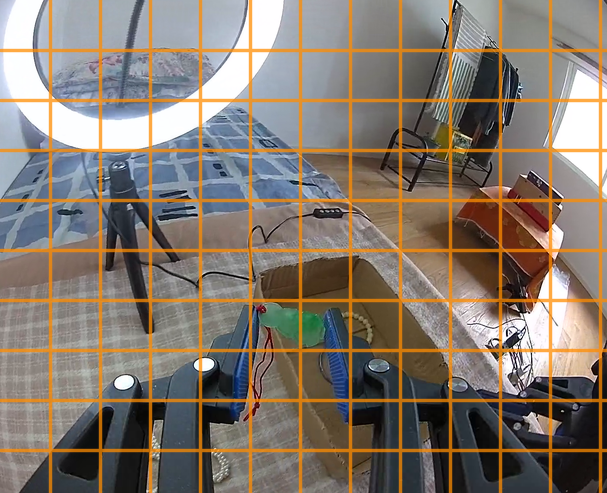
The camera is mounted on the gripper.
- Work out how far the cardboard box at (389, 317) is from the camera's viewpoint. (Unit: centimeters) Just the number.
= 34.7
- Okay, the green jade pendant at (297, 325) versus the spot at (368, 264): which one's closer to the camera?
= green jade pendant at (297, 325)
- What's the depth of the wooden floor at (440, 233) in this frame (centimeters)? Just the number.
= 137.7
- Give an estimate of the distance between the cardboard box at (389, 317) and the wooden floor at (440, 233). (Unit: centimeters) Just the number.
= 123.4
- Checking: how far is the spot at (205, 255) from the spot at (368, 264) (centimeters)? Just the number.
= 25.0
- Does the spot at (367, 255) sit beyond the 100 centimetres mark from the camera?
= no
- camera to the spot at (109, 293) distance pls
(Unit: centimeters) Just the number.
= 29.7
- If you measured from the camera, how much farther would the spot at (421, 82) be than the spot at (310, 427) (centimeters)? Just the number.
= 155.1
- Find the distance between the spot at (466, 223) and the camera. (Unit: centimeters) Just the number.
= 147.9
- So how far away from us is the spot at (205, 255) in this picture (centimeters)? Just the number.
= 40.4
